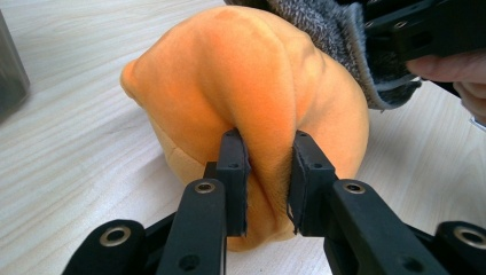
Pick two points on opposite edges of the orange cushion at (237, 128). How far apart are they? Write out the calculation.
Physical span ≈ 10.3 cm
Opposite edges: (175, 172), (334, 60)
Span in pixels = sqrt((334 - 175)^2 + (172 - 60)^2) = 194 px
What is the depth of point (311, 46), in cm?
11.9
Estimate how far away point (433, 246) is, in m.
0.06
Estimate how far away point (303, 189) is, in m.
0.08
